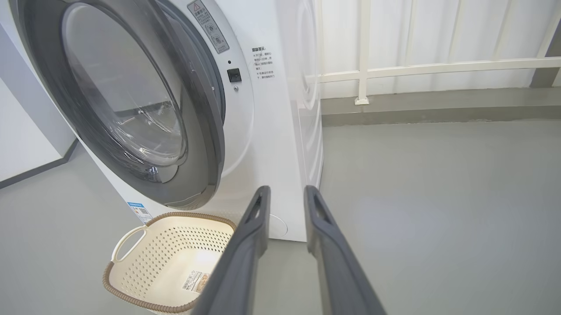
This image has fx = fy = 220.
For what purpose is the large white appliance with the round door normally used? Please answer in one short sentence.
It is normally used for washing clothes.

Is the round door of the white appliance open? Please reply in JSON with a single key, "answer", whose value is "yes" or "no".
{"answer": "yes"}

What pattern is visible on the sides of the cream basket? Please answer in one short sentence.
The sides of the basket have a pattern of small holes.

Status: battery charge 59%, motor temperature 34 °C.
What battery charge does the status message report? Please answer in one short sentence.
The reported battery charge is 59%.

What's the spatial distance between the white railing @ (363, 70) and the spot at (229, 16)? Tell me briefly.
It's about 90.6cm.

